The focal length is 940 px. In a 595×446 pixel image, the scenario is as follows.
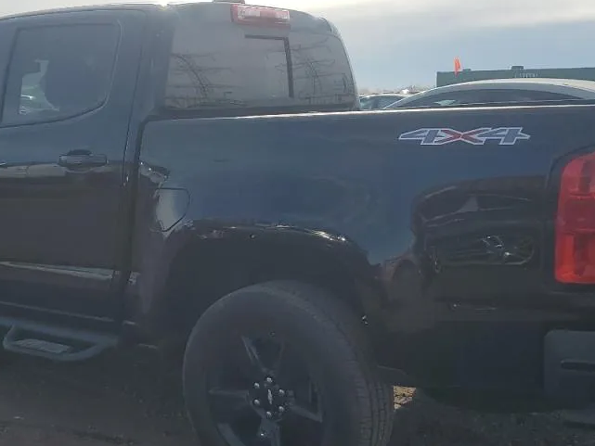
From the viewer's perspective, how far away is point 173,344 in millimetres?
4107

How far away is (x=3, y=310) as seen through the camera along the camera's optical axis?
15.3 ft

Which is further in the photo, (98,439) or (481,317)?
(98,439)

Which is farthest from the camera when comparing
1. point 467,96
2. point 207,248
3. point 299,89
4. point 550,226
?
point 467,96

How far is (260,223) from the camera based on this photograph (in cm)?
356

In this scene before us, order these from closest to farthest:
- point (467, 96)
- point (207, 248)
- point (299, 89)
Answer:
point (207, 248)
point (299, 89)
point (467, 96)

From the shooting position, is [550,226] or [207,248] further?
[207,248]

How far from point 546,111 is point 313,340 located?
3.67 ft

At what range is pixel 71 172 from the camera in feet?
13.6

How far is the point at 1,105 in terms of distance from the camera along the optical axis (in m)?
4.57

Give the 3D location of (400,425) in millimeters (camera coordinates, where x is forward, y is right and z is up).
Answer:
(4470, 485, -957)

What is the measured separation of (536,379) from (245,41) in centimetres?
229

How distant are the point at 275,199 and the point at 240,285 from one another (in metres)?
0.59

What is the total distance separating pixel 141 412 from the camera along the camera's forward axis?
4.67 meters

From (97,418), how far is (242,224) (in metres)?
1.57

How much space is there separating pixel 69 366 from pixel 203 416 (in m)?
1.93

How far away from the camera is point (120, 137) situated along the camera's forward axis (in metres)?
4.04

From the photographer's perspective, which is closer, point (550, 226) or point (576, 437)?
point (550, 226)

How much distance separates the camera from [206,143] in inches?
148

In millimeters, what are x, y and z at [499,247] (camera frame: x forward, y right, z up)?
(3087, 652, -79)

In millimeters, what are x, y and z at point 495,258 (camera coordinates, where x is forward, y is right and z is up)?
(3100, 640, -115)

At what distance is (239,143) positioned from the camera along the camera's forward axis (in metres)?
3.65

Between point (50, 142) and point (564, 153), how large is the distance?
2.33 metres
